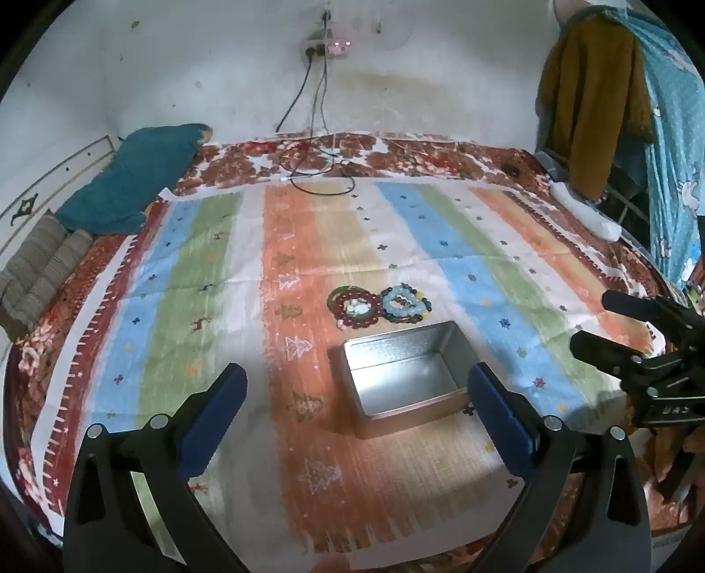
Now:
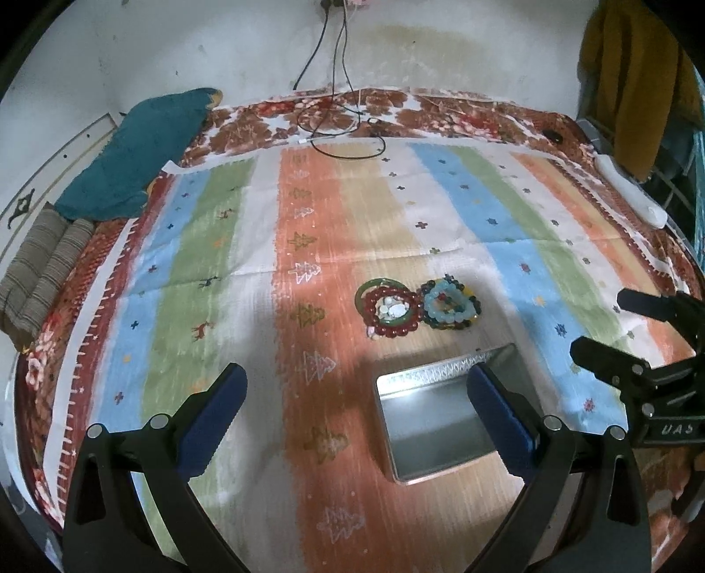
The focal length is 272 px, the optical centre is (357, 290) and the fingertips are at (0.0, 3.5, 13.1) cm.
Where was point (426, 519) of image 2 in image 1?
[396, 473]
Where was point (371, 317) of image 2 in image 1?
[340, 313]
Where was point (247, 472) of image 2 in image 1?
[235, 433]
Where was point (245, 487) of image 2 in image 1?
[233, 447]
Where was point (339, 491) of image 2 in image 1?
[317, 445]
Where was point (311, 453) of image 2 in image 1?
[292, 413]
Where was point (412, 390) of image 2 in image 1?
[375, 364]
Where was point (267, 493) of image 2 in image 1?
[252, 450]
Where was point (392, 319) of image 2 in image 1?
[357, 315]
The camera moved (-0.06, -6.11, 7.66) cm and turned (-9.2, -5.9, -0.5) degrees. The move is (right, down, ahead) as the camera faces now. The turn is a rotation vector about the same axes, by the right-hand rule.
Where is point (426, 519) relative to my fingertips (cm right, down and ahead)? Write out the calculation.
Match in image 1: (396, 473)
Lens distortion: too large to triangulate
Depth by eye ~ 17.5 cm
Right of the camera ~ 6.3 cm
Down from the camera ~ 20.8 cm
From the fingertips = (right, down, depth) - fingertips = (6.3, 20.8, 17.5) - (0.0, 3.5, 13.1) = (6.3, 17.3, 4.4) cm
Between the fingers? no
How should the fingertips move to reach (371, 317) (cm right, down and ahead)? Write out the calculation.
Match in image 1: (340, 313)
Lens distortion: small
Corrected for the turn = (340, 313) rotated by (9.2, 5.9, 0.5) degrees = (368, 269)
Parallax in y = 269 - 317 = -48 px
Pixels from centre = 269 - 290 = -21 px
Depth = (focal length * move down - pixels from centre * move ahead) / parallax = (272 * (-6.11) - (-21) * 7.66) / (-48) = (-1661.92 - (-160.86)) / (-48) = -1501.06 / (-48) = 31.3 cm
Right of the camera = (x - centre x) * depth / focal length = (371 - 357) * 31.3 / 272 = 1.6 cm
Down from the camera = (y - centre y) * depth / focal length = (317 - 290) * 31.3 / 272 = 3.1 cm
From the fingertips = (right, down, depth) - fingertips = (1.6, 3.1, 31.3) - (0.0, 3.5, 13.1) = (1.6, -0.4, 18.2) cm
Between the fingers? no
